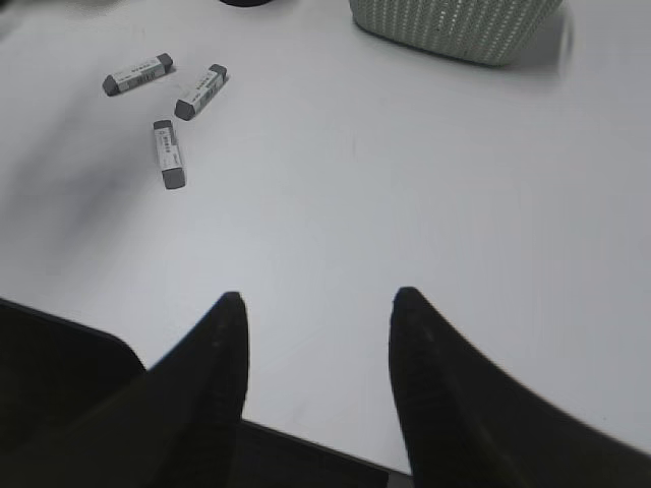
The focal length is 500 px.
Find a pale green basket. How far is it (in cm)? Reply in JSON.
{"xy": [480, 31], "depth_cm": 43.7}
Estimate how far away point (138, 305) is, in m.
0.333
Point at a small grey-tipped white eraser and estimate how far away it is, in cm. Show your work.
Location: (140, 73)
Edge pixels: (104, 88), (172, 61)
Apparent size = √((172 - 104)² + (88 - 61)²) = 73 px
Physical size ≈ 6.1 cm
Depth = focal length · physical size / apparent size = 500 · 6.1 / 73 = 41.8 cm
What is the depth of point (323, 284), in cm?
34.8
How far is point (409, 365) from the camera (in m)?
0.102
